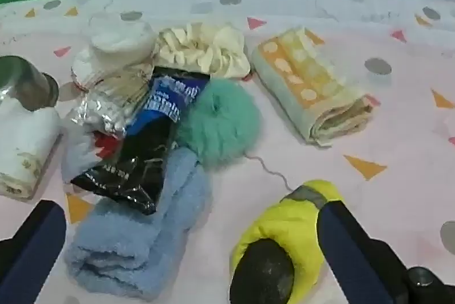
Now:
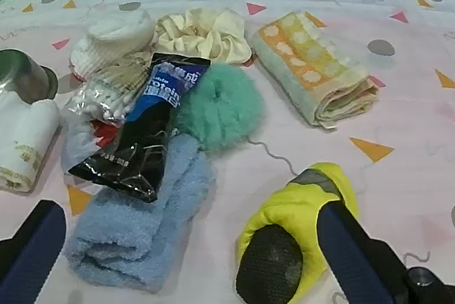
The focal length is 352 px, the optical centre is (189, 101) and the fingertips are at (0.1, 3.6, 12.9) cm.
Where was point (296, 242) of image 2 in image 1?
[289, 256]
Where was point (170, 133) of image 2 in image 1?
[170, 147]
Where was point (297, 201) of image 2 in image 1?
[291, 217]
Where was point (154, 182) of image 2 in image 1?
[154, 194]
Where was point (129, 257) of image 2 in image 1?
[127, 266]
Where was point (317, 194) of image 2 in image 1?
[310, 211]
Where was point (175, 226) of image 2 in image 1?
[173, 237]
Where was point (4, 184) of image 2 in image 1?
[5, 190]
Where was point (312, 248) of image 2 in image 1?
[304, 261]
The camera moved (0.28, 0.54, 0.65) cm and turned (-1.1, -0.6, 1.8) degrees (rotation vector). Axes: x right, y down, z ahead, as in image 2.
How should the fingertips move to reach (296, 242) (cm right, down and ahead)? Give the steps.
Match in image 1: (289, 256)
Lens distortion: too large to triangulate
Depth ≈ 16.6 cm
Right of the camera ≈ 5.6 cm
Down from the camera ≈ 7.3 cm
From the fingertips = (right, down, depth) − fingertips = (5.6, 7.3, 16.6) − (0.1, 3.6, 12.9) = (5.5, 3.7, 3.7) cm
Between the fingers? no
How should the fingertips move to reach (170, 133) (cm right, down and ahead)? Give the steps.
Match in image 1: (170, 147)
Lens distortion: small
Without the rotation = (170, 147) rotated by (1.1, 0.6, -1.8) degrees = (175, 141)
Parallax in y = 141 − 133 = 8 px, too small to triangulate
Depth ≈ 22.0 cm
Right of the camera = (x − centre x) × depth ÷ focal length = (170 − 189) × 22.0 ÷ 352 = -1.2 cm
Down from the camera = (y − centre y) × depth ÷ focal length = (133 − 101) × 22.0 ÷ 352 = 2.0 cm
From the fingertips = (right, down, depth) − fingertips = (-1.2, 2.0, 22.0) − (0.1, 3.6, 12.9) = (-1.3, -1.6, 9.1) cm
Between the fingers? no
